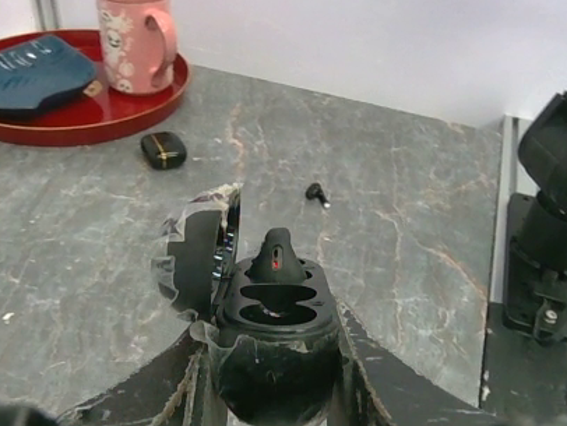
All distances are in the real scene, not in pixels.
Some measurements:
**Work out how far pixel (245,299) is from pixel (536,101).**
roughly 713 mm

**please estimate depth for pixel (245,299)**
roughly 135 mm

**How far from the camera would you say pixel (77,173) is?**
roughly 571 mm

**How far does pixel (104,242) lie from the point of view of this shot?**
roughly 489 mm

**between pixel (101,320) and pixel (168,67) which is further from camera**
pixel (168,67)

